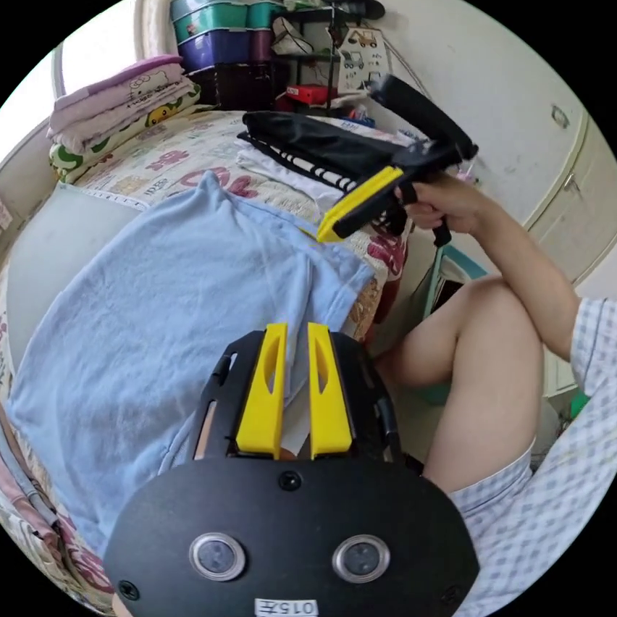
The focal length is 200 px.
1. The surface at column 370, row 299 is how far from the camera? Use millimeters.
344 millimeters.
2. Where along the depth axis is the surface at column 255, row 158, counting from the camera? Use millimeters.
437 millimeters.
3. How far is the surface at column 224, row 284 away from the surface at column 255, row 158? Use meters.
0.395 meters.
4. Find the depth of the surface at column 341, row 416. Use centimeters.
6.9 centimeters.
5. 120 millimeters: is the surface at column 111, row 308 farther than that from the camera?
Yes.
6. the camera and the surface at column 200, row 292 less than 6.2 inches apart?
No.
